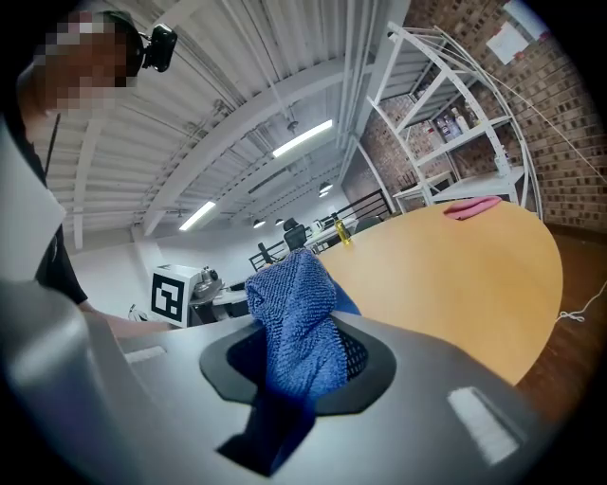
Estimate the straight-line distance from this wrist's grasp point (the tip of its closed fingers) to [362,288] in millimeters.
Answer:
309

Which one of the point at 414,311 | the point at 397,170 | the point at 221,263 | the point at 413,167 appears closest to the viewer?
the point at 414,311

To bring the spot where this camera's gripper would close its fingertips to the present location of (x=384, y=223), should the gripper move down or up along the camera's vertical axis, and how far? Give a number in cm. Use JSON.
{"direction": "up", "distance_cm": 15.9}

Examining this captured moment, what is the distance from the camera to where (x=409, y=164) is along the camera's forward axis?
2012mm

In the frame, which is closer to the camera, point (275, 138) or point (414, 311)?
point (414, 311)

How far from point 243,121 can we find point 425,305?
2444 mm

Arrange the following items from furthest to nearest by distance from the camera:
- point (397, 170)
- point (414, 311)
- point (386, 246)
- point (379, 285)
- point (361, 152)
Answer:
point (361, 152), point (397, 170), point (386, 246), point (379, 285), point (414, 311)

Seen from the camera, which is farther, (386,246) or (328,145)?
(328,145)

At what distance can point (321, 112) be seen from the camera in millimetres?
2370

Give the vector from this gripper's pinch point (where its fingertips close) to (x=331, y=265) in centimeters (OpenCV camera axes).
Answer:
(14.1, 6.8, 55.3)

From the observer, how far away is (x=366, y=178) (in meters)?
4.05

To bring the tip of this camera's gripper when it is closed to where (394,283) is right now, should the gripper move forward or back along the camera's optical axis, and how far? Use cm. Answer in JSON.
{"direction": "forward", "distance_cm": 18.8}

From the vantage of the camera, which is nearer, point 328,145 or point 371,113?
point 371,113

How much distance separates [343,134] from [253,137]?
211.9cm

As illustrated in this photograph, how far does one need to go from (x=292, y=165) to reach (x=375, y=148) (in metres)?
2.27

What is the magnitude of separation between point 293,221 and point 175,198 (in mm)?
2328

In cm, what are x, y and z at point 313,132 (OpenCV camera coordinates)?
(18.4, -186.0, 212.9)

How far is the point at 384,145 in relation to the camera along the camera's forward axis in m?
2.35

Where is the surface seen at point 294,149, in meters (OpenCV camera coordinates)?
(-0.200, -2.201, 3.133)

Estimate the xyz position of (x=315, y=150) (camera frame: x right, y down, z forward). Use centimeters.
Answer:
(34.3, -245.6, 353.8)

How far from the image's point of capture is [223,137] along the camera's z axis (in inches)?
64.92

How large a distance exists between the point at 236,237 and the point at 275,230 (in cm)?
168.9

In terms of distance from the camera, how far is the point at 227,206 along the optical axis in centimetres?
389.9

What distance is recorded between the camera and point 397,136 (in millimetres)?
1200

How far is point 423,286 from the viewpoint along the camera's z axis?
0.743ft

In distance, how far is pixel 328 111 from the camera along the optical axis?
2.40m

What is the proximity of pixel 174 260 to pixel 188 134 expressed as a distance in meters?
3.14
